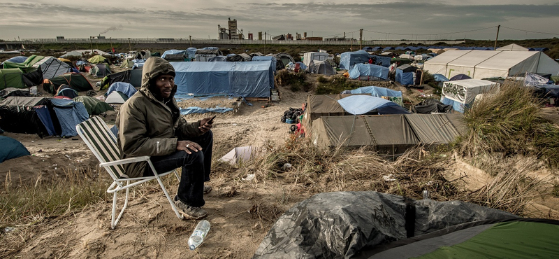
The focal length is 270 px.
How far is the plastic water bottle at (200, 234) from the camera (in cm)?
219.7
